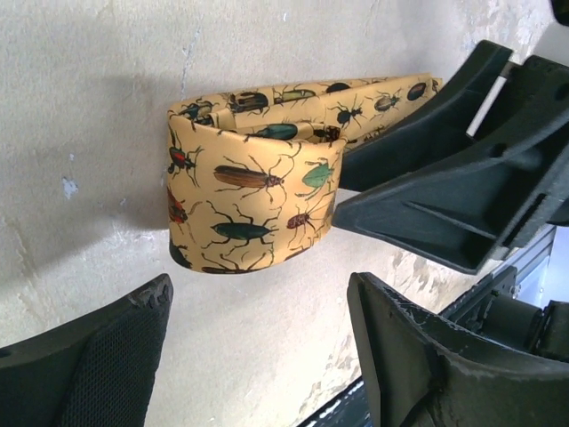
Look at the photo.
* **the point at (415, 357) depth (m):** 0.087
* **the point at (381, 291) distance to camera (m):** 0.122
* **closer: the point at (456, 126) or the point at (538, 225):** point at (538, 225)
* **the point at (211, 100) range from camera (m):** 0.178
